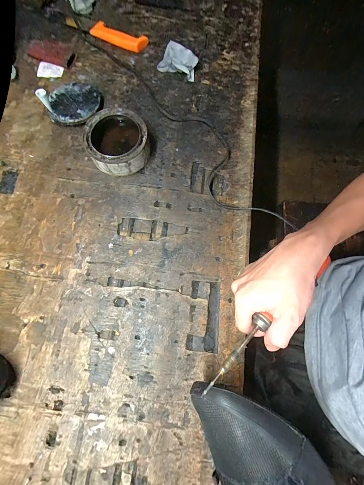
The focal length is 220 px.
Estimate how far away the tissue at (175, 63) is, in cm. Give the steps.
Opposite edges: (157, 64), (194, 77)
Actual size ≈ 7.8 cm
Apparent size = √((194 − 157)² + (77 − 64)²) = 39 px
Distance from the camera = focal length × actual size ÷ apparent size = 220 × 7.8 ÷ 39 = 44.0 cm
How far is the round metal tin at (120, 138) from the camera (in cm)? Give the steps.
Opposite edges: (116, 108), (116, 176)
Actual size ≈ 11.8 cm
Apparent size = 176 − 108 = 68 px
Distance from the camera = focal length × actual size ÷ apparent size = 220 × 11.8 ÷ 68 = 38.2 cm
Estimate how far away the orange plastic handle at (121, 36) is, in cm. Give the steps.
Opposite edges: (90, 28), (146, 47)
Actual size ≈ 12.1 cm
Apparent size = √((146 − 90)² + (47 − 28)²) = 59 px
Distance from the camera = focal length × actual size ÷ apparent size = 220 × 12.1 ÷ 59 = 45.1 cm
